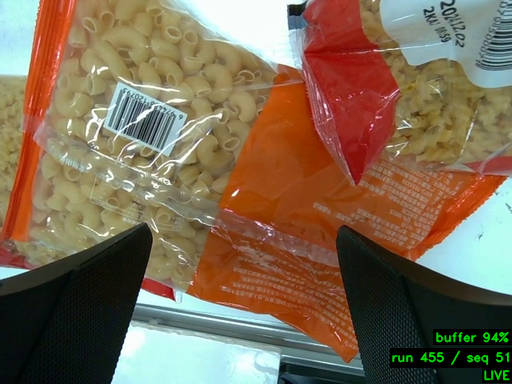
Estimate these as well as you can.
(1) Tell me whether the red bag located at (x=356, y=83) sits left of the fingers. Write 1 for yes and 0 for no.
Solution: 0
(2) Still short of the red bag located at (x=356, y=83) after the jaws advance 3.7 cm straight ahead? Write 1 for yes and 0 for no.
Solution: 1
